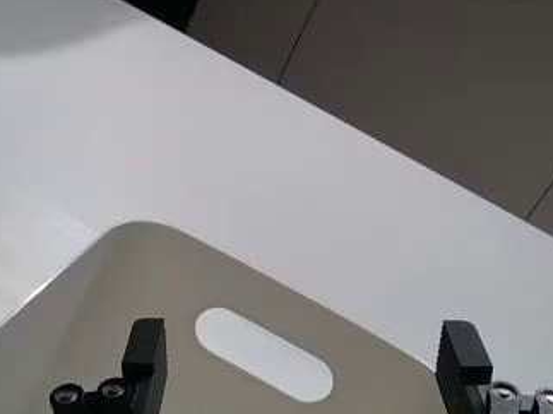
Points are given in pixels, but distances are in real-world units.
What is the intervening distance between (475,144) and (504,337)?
1.426 meters

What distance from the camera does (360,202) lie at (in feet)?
2.413

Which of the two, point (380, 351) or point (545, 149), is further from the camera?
point (545, 149)

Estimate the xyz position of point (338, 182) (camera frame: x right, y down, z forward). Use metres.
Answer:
(0.068, -0.028, 0.750)

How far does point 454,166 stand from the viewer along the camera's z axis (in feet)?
6.671

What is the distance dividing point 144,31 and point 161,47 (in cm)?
3.6

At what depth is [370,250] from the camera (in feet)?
2.210

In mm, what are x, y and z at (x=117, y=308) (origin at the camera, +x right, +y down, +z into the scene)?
(-88, 56, 374)

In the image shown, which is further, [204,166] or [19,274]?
[204,166]

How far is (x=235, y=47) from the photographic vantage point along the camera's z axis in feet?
6.711

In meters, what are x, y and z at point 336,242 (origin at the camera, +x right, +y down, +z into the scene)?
(0.058, 0.033, 0.660)

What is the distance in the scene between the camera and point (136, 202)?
0.582m

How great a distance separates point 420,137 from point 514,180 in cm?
30.5

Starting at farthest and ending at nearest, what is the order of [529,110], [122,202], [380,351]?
[529,110] > [122,202] > [380,351]

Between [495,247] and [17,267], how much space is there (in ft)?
1.744

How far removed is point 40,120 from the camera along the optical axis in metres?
0.621

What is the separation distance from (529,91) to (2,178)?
164.7 centimetres

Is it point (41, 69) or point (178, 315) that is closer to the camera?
point (178, 315)

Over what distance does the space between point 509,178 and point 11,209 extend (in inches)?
68.73

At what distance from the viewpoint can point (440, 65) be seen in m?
1.896

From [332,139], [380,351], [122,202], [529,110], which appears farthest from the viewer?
[529,110]

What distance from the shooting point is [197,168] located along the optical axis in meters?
0.664

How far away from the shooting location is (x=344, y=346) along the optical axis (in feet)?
1.210
